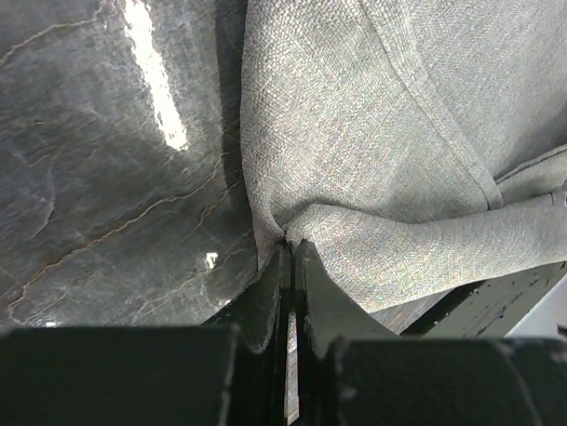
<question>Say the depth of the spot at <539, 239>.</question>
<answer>Around 235 millimetres</answer>
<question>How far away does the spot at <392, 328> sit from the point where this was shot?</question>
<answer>Around 253 millimetres</answer>
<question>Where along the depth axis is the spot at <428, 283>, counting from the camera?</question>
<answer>Around 198 millimetres</answer>
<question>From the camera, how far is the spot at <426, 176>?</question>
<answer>Around 194 millimetres</answer>
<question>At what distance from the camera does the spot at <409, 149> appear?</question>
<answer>Around 178 millimetres</answer>
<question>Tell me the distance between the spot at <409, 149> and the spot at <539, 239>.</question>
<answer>Around 116 millimetres</answer>
